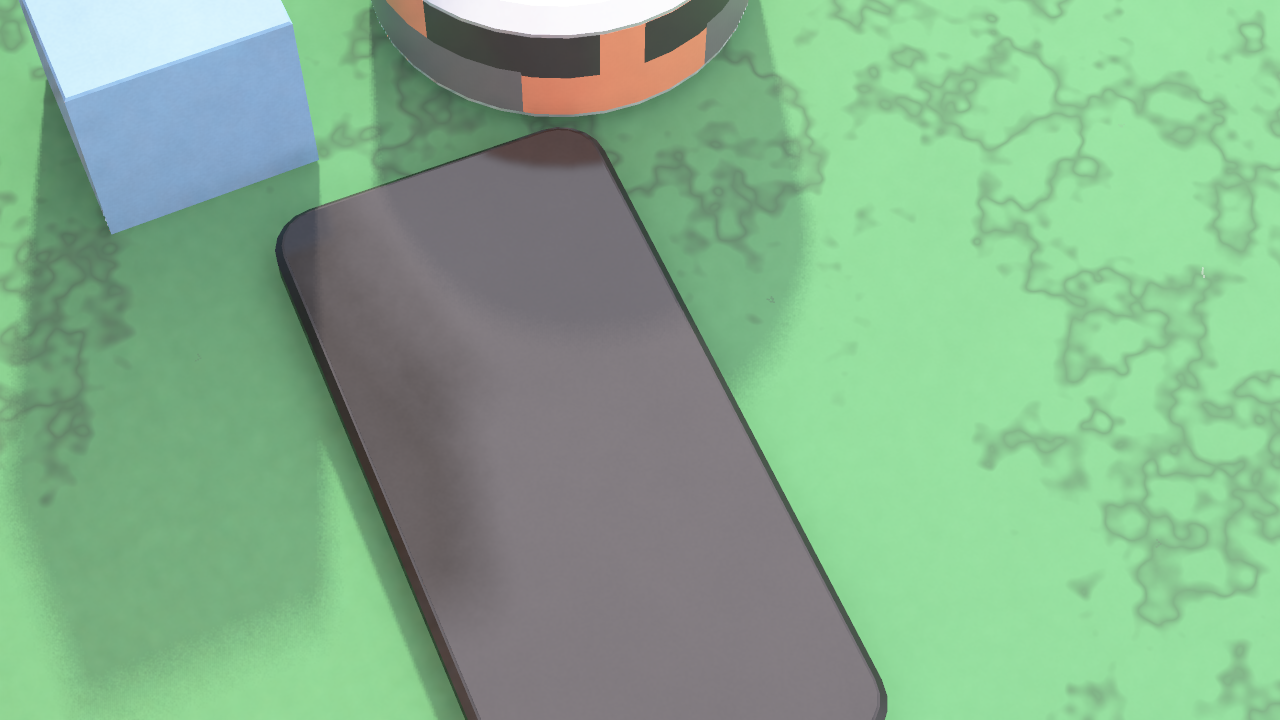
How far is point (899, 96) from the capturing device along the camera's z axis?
0.46 m

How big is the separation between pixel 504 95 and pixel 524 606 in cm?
11.5

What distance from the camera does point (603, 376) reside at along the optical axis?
16.38 inches

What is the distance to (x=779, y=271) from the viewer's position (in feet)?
1.44

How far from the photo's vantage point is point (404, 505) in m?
0.40

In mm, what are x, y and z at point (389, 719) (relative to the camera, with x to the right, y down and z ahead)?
(-45, 65, 389)

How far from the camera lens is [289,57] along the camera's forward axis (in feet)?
1.38

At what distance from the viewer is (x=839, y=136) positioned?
45.6cm

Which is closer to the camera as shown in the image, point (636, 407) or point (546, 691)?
point (546, 691)

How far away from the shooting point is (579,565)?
1.298 ft

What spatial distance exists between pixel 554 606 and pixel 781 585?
4.2 cm

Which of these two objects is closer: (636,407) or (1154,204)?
(636,407)

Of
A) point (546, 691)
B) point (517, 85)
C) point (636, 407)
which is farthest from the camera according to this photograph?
point (517, 85)

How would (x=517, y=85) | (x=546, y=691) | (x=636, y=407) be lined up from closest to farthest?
1. (x=546, y=691)
2. (x=636, y=407)
3. (x=517, y=85)

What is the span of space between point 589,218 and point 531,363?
1.40 inches

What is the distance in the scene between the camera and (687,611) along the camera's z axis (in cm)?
39.1

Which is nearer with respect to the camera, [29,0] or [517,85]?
[29,0]

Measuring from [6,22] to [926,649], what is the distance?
0.24 metres

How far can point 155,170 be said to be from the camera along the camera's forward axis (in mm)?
430

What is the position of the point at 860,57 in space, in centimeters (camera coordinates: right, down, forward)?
(4.8, -6.5, 46.7)

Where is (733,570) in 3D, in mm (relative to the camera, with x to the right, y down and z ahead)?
(17, 39, 395)

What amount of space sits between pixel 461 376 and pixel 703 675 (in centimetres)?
7.6

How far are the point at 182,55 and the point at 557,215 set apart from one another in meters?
0.08
